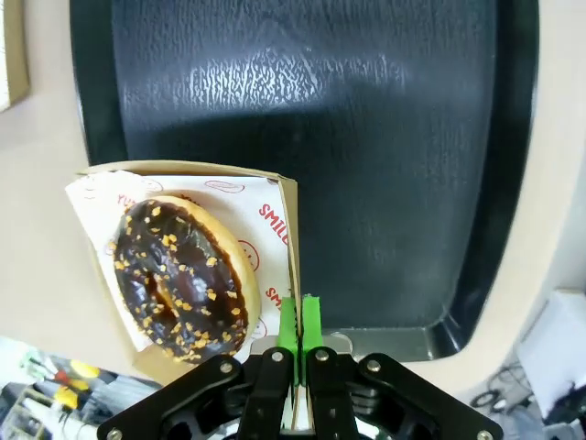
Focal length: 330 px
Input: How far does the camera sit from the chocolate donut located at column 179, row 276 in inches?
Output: 5.6 inches.
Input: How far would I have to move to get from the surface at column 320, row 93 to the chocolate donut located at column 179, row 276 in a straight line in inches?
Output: 5.1 inches.
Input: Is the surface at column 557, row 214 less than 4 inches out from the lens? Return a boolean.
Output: False
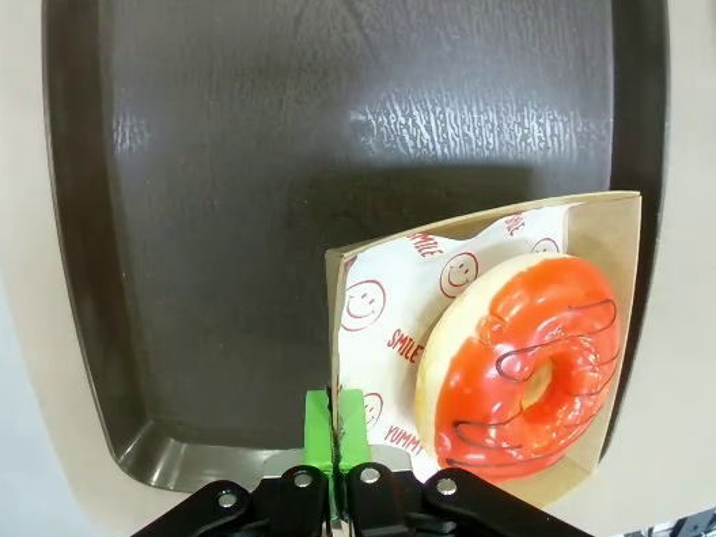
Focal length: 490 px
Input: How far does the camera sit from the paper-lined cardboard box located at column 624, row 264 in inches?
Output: 6.9 inches.
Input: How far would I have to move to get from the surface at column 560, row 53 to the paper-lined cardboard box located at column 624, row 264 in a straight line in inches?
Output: 4.1 inches.
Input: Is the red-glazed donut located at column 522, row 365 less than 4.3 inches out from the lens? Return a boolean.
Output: False
